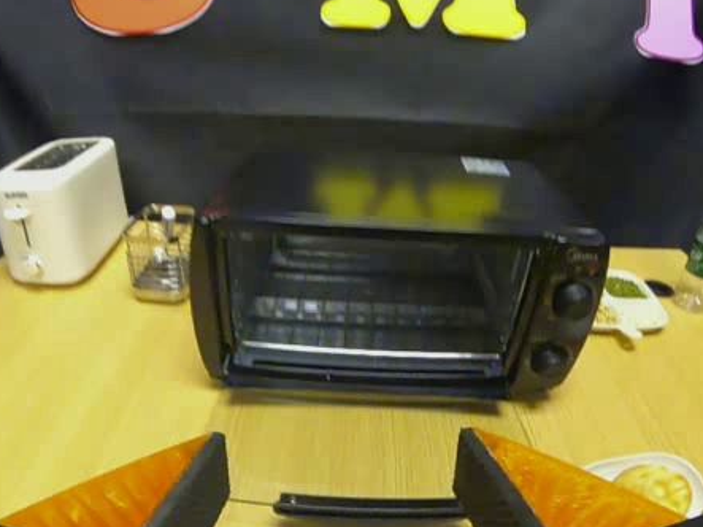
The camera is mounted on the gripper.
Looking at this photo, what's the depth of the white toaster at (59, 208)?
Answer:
The camera is 49.1 centimetres from the white toaster at (59, 208).
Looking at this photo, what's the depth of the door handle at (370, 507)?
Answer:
The camera is 29.9 centimetres from the door handle at (370, 507).
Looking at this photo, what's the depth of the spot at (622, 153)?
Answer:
The camera is 75.1 centimetres from the spot at (622, 153).
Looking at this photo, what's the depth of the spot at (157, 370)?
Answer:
The camera is 43.2 centimetres from the spot at (157, 370).
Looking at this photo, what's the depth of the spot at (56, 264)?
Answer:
The camera is 51.6 centimetres from the spot at (56, 264).
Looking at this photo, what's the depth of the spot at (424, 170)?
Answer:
The camera is 46.3 centimetres from the spot at (424, 170).
